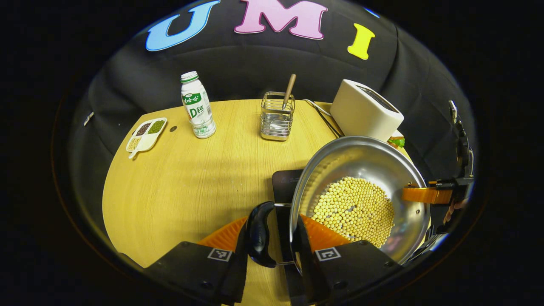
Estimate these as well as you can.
What depth does the camera see the surface at (211, 225) at? Roughly is fine. Answer in a sentence.
=> The z-distance from the camera to the surface at (211, 225) is 20 cm.
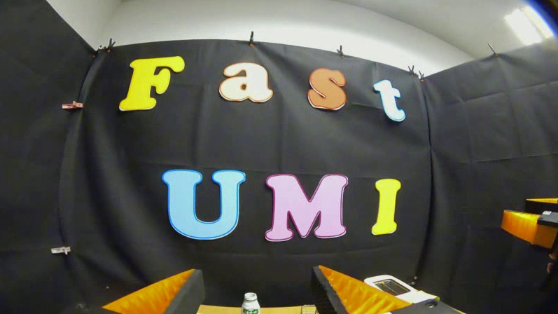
What depth does the camera see the small white bottle at (250, 313) at? Roughly is fine. Answer in a sentence.
=> The z-distance from the camera to the small white bottle at (250, 313) is 51 cm.
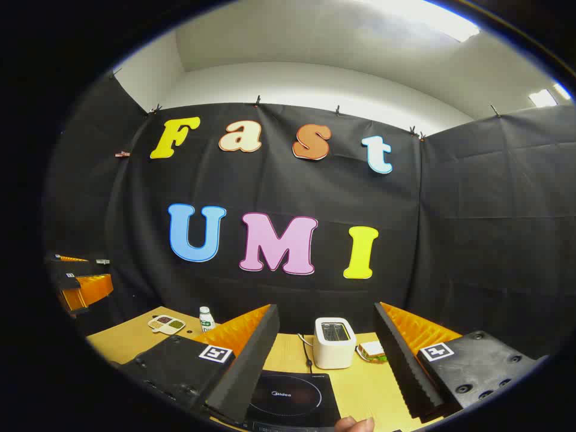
What depth does the camera see the surface at (375, 229) at? Roughly is fine. Answer in a sentence.
=> The z-distance from the camera to the surface at (375, 229) is 97 cm.
